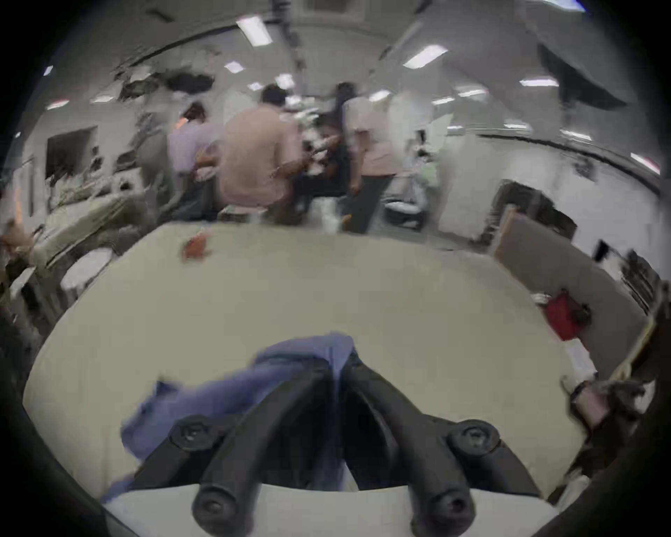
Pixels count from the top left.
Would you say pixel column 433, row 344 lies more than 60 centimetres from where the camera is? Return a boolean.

false

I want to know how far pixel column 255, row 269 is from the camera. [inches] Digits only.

23.3

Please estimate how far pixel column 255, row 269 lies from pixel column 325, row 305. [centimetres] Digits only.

25.9

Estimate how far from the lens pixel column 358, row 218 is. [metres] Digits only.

1.247

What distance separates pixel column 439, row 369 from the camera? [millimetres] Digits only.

375

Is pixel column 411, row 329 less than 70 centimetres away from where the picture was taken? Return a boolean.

true

